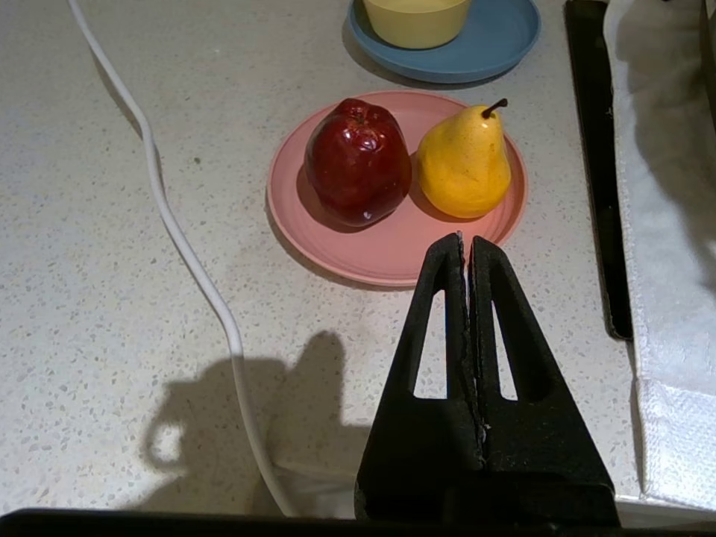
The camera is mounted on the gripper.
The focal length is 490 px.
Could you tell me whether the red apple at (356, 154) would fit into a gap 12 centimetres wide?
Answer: yes
